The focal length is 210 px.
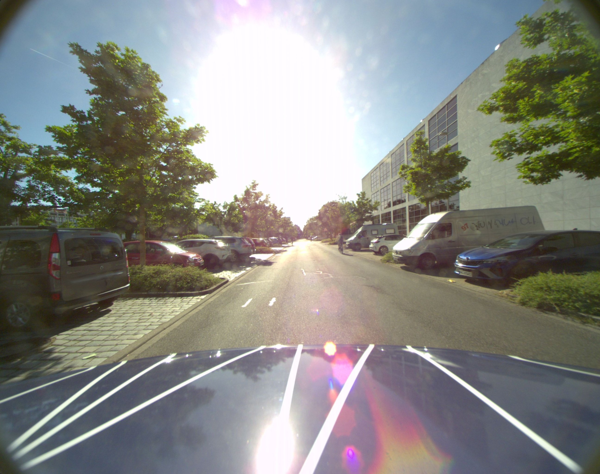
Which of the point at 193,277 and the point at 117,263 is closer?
the point at 117,263

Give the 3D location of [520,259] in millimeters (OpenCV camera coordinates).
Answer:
(5650, 514, 5416)

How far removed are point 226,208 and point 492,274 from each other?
1558 inches

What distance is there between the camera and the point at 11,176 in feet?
33.7

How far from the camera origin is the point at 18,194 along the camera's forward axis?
9.14 m

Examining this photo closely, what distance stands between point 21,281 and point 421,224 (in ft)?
40.0

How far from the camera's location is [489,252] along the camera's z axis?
20.2 ft

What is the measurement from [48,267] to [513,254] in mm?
10115

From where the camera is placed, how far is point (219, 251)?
10.8 meters

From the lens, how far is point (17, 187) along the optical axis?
8.81 meters

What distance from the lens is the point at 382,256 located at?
14348 millimetres

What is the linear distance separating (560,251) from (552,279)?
1764 millimetres

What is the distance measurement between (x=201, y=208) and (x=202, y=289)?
22.1 meters

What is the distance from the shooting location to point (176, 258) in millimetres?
8364

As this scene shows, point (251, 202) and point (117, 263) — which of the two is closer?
point (117, 263)

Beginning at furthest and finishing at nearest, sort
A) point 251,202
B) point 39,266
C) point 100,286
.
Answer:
point 251,202 → point 100,286 → point 39,266

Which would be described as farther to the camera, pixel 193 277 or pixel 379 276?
pixel 379 276

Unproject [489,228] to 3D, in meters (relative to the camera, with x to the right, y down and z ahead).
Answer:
(7.65, -0.44, 8.57)

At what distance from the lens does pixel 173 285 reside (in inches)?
245

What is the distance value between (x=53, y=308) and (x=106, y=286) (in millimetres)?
940

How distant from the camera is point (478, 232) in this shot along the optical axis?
8579 millimetres

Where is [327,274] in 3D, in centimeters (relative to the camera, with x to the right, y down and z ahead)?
(107, 143, 852)

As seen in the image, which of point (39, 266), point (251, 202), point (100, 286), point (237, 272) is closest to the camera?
point (39, 266)
